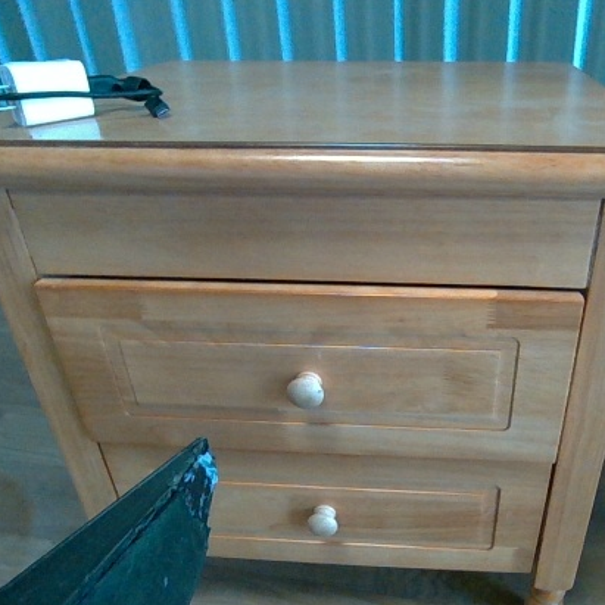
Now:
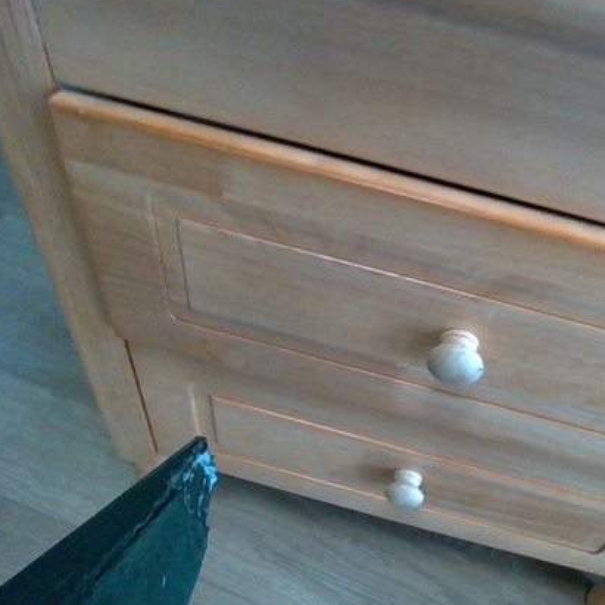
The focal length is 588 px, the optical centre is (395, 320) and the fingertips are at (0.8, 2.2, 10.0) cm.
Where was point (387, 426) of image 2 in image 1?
[294, 468]
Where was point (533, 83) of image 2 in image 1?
[288, 216]
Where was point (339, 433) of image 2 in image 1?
[265, 486]
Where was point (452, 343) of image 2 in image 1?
[300, 380]
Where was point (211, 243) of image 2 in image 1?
[141, 352]
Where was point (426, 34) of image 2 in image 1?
[228, 205]
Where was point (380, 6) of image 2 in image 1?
[201, 197]
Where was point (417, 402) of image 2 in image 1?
[302, 437]
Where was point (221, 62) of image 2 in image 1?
[127, 243]
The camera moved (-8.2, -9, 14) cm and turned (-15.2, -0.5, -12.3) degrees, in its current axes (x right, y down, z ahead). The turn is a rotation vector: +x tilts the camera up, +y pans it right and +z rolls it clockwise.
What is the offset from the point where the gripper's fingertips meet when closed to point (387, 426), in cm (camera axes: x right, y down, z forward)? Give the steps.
Match in image 1: (294, 468)
Lens distortion: small
With the camera's turn undone = (294, 468) rotated by (15.2, 0.5, 12.3) degrees = (290, 287)
Shift in y = 287 − 426 = -139 px
Pixels from centre = 287 − 320 = -33 px
Depth = (focal length × move down − pixels from centre × move ahead) ÷ shift = (588 × (-9) − (-33) × 14) ÷ (-139) = (-5292 − (-462)) ÷ (-139) = -4830 ÷ (-139) = 34.7 cm
Right of the camera = (x − centre x) × depth ÷ focal length = (387 − 395) × 34.7 ÷ 588 = -0.5 cm
Down from the camera = (y − centre y) × depth ÷ focal length = (426 − 320) × 34.7 ÷ 588 = 6.3 cm
From the fingertips = (right, down, depth) − fingertips = (-0.5, 6.3, 34.7) − (0.8, 2.2, 10.0) = (-1.3, 4.1, 24.7) cm
Is that point where the fingertips would close? no
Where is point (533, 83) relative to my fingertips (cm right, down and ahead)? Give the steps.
Match in image 1: (288, 216)
Lens distortion: small
With the camera's turn undone = (288, 216) rotated by (15.2, 0.5, 12.3) degrees = (328, 22)
Shift in x = 328 − 533 = -205 px
Pixels from centre = 328 − 395 = -67 px
Depth = (focal length × move right − pixels from centre × move ahead) ÷ shift = (588 × (-8.2) − (-67) × 14) ÷ (-205) = (-4821.6 − (-938)) ÷ (-205) = -3883.6 ÷ (-205) = 18.9 cm
Right of the camera = (x − centre x) × depth ÷ focal length = (533 − 395) × 18.9 ÷ 588 = 4.4 cm
Down from the camera = (y − centre y) × depth ÷ focal length = (83 − 320) × 18.9 ÷ 588 = -7.6 cm
From the fingertips = (right, down, depth) − fingertips = (4.4, -7.6, 18.9) − (0.8, 2.2, 10.0) = (3.6, -9.8, 8.9) cm
Is that point where the fingertips would close? no
